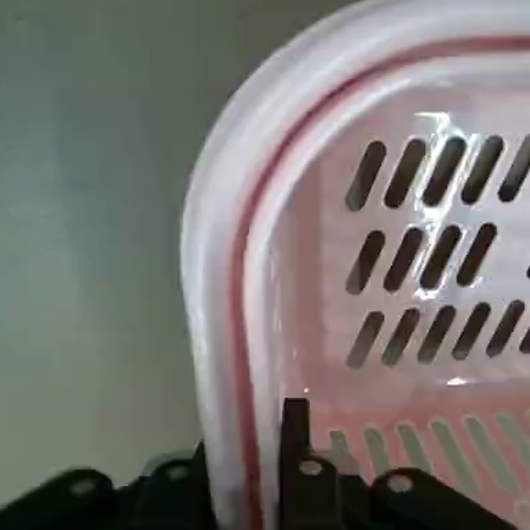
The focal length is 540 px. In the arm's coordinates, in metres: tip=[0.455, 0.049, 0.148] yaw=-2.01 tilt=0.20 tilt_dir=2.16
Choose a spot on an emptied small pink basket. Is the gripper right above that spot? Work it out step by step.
Emptied small pink basket: at (460, 218)
Spot straight below the gripper: (265, 421)
Error right in the picture ≈ 0.073 m
Error up in the picture ≈ 0.032 m
Picture right, in the arm's axes = (cos(yaw), sin(yaw)) = (cos(-2.01), sin(-2.01)) = (-0.425, -0.905)
Picture up, in the arm's axes = (-sin(yaw), cos(yaw)) = (0.905, -0.425)
Move = error right · picture right + error up · picture up = 0.073 · (-0.425, -0.905) + 0.032 · (0.905, -0.425) = (-0.002, -0.080) m
New position = tip + move = (0.455, 0.049) + (-0.002, -0.080) = (0.453, -0.031) m
Length of the move = √((-0.002)² + (-0.080)²) = 0.080 m
Lined up (within 0.02 m)? 0.080 ≥ 0.02, so no
